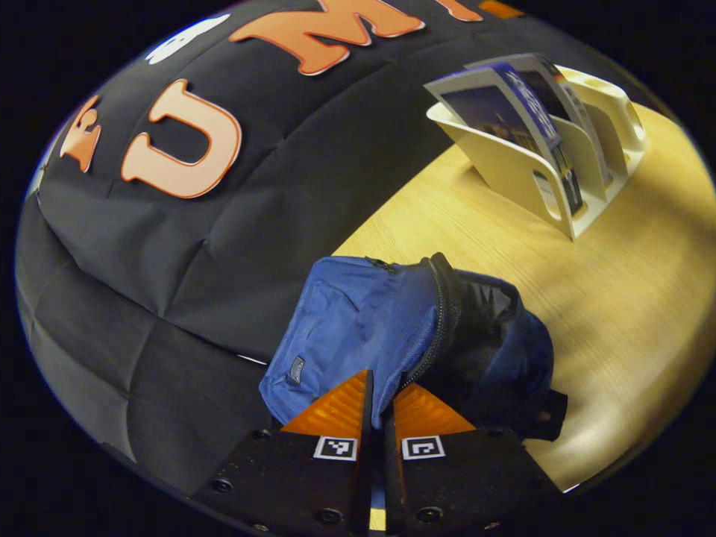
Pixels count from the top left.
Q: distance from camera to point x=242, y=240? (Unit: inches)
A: ~23.4 in
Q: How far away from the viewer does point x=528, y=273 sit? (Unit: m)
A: ~0.249 m
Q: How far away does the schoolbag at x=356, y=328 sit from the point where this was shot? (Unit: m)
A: ~0.302 m
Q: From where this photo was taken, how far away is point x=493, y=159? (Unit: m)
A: ~0.253 m
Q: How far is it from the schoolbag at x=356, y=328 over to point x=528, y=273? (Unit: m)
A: ~0.240 m
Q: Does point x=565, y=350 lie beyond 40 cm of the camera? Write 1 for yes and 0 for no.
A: 0
